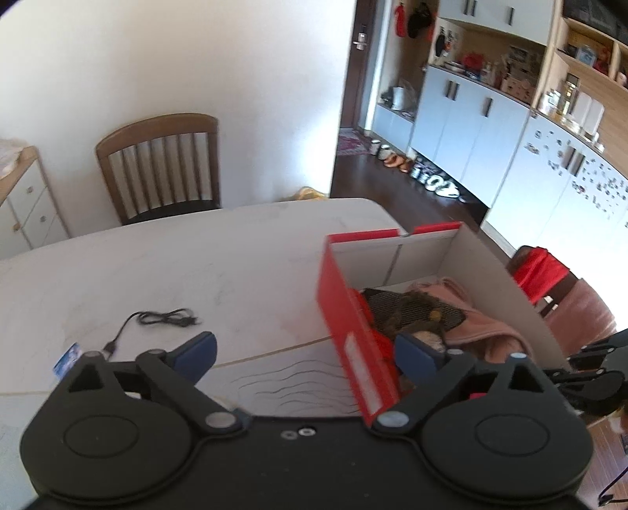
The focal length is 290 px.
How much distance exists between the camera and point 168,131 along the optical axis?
83.5 centimetres

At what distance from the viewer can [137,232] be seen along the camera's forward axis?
0.443 meters

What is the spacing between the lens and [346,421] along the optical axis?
60 millimetres

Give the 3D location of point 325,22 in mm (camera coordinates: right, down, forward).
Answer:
(56, -923, 815)

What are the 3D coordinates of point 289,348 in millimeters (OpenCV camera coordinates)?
(-24, 94, 333)

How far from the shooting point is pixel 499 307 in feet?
1.029

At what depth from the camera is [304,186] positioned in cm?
136.3

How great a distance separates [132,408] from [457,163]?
236.1cm

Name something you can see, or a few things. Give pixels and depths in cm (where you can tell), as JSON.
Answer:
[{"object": "black USB cable", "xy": [157, 320]}, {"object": "wooden chair", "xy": [161, 165], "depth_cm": 93.6}, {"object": "white table", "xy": [177, 267], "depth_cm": 40.1}, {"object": "small blue-and-white packet", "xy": [67, 359], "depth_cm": 24.4}]

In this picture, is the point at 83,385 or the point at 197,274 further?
the point at 197,274

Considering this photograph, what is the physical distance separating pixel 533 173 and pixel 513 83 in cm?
71.1

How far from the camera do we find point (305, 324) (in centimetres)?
35.8

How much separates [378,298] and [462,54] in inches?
102.06

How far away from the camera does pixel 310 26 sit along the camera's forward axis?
813mm

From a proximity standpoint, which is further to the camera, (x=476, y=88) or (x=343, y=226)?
(x=476, y=88)

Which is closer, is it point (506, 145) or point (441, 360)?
point (441, 360)

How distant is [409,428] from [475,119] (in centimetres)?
222.6

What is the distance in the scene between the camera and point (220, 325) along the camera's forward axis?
0.344 metres
